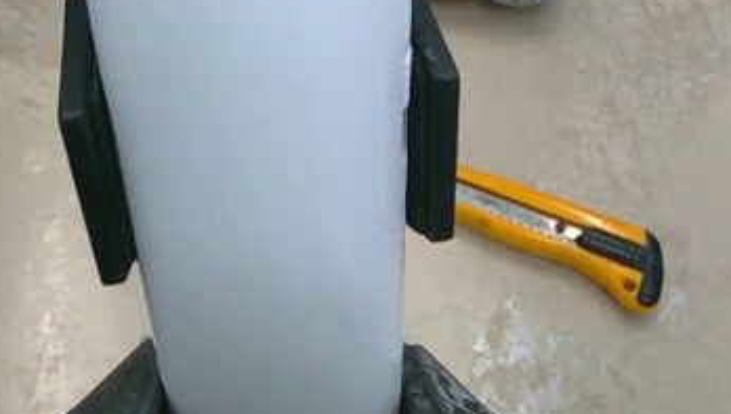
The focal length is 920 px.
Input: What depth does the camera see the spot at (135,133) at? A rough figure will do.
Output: 9cm
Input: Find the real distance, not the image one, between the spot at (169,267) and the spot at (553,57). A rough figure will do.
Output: 42cm
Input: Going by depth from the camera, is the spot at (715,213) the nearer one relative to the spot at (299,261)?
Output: No
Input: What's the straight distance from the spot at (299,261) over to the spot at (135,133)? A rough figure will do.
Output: 2cm
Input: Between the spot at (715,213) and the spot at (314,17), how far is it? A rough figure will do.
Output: 41cm
